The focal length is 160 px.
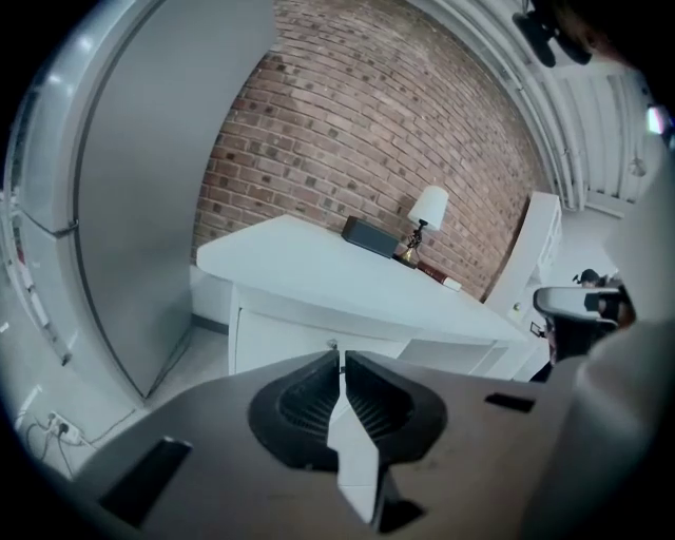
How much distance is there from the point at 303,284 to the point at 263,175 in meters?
0.638

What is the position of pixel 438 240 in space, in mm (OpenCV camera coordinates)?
(583, -183, 851)

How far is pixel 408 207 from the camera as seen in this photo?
737mm

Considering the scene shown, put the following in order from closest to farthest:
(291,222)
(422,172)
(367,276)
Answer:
(367,276)
(291,222)
(422,172)

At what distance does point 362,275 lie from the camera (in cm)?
27.4

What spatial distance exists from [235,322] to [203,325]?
2.717ft

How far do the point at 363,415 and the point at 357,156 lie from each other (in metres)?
0.791

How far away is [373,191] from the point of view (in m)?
0.677

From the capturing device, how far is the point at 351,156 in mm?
598

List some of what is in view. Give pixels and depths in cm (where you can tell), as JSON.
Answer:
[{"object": "tall grey cabinet", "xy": [137, 211]}, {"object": "drawer", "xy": [306, 322], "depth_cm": 22.5}, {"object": "small handle", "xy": [334, 344], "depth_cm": 25.2}]

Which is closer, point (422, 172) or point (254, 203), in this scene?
point (254, 203)

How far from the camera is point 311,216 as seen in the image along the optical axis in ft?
2.211

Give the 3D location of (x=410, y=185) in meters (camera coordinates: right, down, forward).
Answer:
(0.349, -0.429, 0.693)

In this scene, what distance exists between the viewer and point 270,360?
239 millimetres

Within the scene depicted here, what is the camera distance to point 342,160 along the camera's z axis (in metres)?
0.600

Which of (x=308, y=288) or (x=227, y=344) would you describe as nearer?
(x=308, y=288)

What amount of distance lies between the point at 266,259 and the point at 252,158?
0.630m

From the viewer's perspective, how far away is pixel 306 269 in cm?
20.2
